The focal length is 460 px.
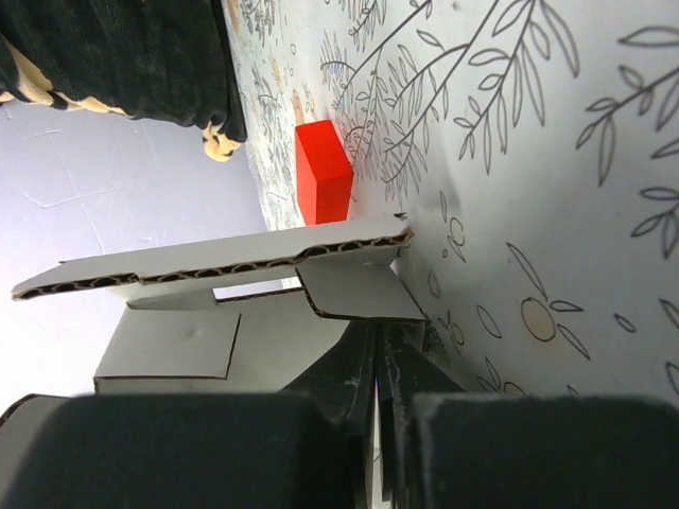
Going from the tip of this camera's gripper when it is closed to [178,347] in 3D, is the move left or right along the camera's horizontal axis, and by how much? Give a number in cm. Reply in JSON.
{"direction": "left", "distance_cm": 5.5}

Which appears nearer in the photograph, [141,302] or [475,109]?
[475,109]

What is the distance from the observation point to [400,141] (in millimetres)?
109

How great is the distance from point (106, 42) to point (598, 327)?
16.40 inches

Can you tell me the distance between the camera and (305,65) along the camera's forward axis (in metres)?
0.176

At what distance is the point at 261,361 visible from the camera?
0.128 meters

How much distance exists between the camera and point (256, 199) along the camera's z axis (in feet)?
2.159

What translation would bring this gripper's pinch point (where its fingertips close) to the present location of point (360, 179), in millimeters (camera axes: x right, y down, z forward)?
(-6, -44, 1)

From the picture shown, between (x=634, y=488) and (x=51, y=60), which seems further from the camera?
(x=51, y=60)

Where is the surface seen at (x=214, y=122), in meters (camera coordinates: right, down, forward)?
(-0.131, -0.140, 0.500)

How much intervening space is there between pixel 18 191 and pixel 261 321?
23.31 inches

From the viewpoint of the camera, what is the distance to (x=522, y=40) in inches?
2.35

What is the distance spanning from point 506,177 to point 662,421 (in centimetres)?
4.8

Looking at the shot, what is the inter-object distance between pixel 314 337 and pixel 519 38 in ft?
0.321

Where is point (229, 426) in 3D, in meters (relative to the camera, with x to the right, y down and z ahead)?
(-0.008, 0.012, 0.033)

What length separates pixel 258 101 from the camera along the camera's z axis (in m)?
0.335

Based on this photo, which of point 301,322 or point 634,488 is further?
point 301,322

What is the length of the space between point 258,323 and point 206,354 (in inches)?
0.68

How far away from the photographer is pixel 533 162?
64mm

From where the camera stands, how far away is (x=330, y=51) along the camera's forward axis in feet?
0.466

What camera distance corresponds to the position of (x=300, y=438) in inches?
1.25

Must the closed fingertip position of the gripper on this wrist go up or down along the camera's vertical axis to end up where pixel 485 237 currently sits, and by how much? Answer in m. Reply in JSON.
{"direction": "up", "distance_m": 0.023}

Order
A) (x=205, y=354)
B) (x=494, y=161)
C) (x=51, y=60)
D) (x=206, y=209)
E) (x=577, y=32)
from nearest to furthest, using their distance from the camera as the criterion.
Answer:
(x=577, y=32), (x=494, y=161), (x=205, y=354), (x=51, y=60), (x=206, y=209)

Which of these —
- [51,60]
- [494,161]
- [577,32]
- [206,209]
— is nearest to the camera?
[577,32]

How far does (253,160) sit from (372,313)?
43.8cm

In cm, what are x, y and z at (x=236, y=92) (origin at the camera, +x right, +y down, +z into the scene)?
(-9.9, -15.7, 45.5)

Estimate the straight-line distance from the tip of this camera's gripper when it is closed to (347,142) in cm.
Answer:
5.8
